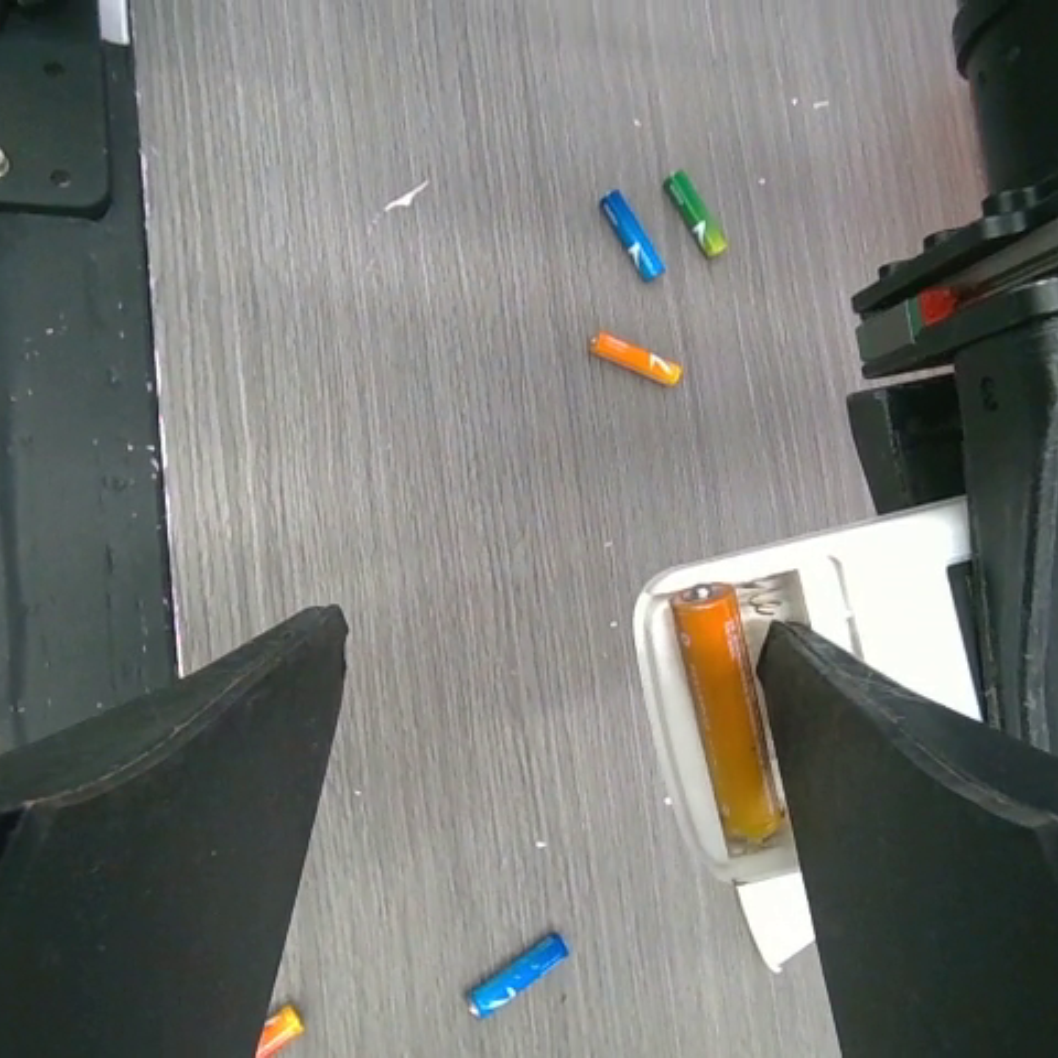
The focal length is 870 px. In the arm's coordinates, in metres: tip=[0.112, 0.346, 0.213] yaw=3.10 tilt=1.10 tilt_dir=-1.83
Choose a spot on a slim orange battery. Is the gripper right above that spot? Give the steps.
Slim orange battery: at (708, 607)
Where the gripper would land: (354, 659)
Offset right in the image ≈ 0.017 m
Offset up in the image ≈ 0.004 m
Image right, in the arm's axes = (cos(yaw), sin(yaw)) = (cos(3.10), sin(3.10)) = (-0.999, 0.042)
Image up, in the arm's axes = (-sin(yaw), cos(yaw)) = (-0.042, -0.999)
Move = offset right × image right + offset up × image up = 0.017 × (-0.999, 0.042) + 0.004 × (-0.042, -0.999) = (-0.017, -0.003) m
New position = tip + move = (0.112, 0.346) + (-0.017, -0.003) = (0.095, 0.343) m
Length of the move = √((-0.017)² + (-0.003)²) = 0.017 m
Lined up (within 0.02 m)? 0.017 < 0.02, so yes
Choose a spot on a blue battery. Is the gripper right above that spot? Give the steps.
Blue battery: at (616, 208)
Where the gripper would land: (354, 659)
Offset right in the image ≈ 0.101 m
Offset up in the image ≈ 0.201 m
Image right, in the arm's axes = (cos(yaw), sin(yaw)) = (cos(3.10), sin(3.10)) = (-0.999, 0.042)
Image up, in the arm's axes = (-sin(yaw), cos(yaw)) = (-0.042, -0.999)
Move = offset right × image right + offset up × image up = 0.101 × (-0.999, 0.042) + 0.201 × (-0.042, -0.999) = (-0.109, -0.197) m
New position = tip + move = (0.112, 0.346) + (-0.109, -0.197) = (0.003, 0.149) m
Length of the move = √((-0.109)² + (-0.197)²) = 0.225 m
Lined up (within 0.02 m)? 0.225 ≥ 0.02, so no
